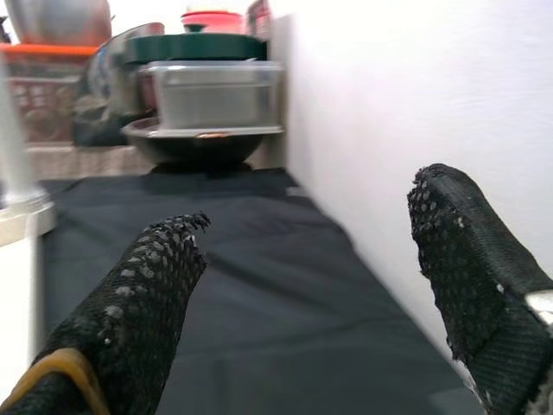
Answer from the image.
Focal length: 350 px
> What depth would a depth sensor at the camera report for the spot at pixel <417, 312> (cm)? Number only.
33.3
> How far is the spot at pixel <238, 85> from the spot at pixel <361, 84> (cm)? Number only.
34.6
> Can you tell how far the spot at pixel <238, 85> is from the camera (cm)? Number only.
71.5
> How much further from the lens than the spot at pixel <120, 221> is the spot at pixel <54, 82> (cm)? Number only.
47.5
> Check whether the distance from the camera to the spot at pixel <89, 28> exceeds 55 centimetres. (yes/no)
Yes.
> Range to the spot at pixel <361, 84> (cm)? Number only.
43.6
